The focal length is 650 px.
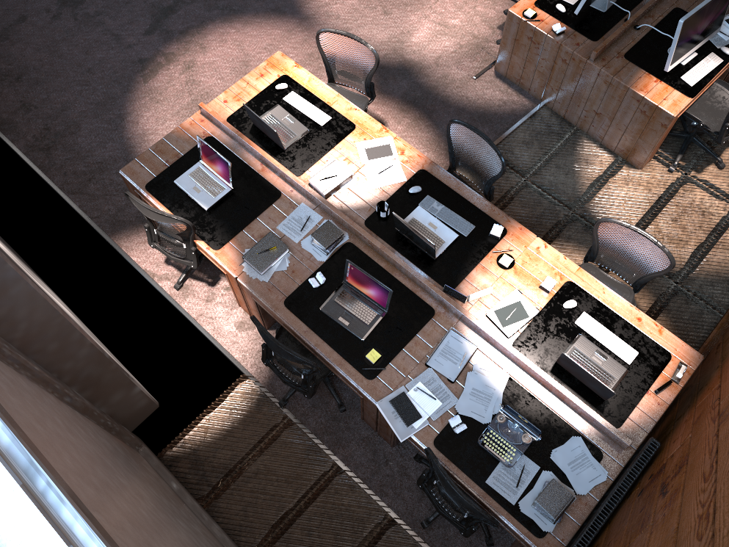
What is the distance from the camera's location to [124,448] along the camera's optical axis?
4152 mm

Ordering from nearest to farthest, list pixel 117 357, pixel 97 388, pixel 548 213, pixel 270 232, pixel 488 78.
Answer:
1. pixel 97 388
2. pixel 270 232
3. pixel 117 357
4. pixel 548 213
5. pixel 488 78

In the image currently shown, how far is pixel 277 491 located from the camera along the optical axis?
469cm

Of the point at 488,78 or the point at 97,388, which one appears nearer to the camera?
the point at 97,388

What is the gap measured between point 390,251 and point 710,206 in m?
3.12

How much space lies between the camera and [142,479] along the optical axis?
3.72 meters

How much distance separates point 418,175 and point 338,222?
75cm

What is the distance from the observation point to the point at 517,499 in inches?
155

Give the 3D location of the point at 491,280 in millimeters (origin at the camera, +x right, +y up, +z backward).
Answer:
(901, -52, -4624)

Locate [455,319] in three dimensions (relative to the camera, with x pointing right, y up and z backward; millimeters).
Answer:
(628, -314, -4493)

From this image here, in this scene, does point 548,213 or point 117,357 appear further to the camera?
point 548,213

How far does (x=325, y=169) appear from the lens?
500 cm

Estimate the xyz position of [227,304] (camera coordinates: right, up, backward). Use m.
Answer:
(-1.12, -0.25, -5.35)

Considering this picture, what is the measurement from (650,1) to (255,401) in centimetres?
483

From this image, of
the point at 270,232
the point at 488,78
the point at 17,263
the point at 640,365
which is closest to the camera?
the point at 17,263

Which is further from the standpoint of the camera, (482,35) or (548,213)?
(482,35)

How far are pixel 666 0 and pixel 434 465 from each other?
15.6ft

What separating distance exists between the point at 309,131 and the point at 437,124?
1.52 m

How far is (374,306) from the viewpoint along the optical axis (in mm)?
4506

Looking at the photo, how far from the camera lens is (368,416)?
4.66m

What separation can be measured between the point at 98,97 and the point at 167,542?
491cm

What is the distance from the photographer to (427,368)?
14.2 ft

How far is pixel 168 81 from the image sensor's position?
644cm
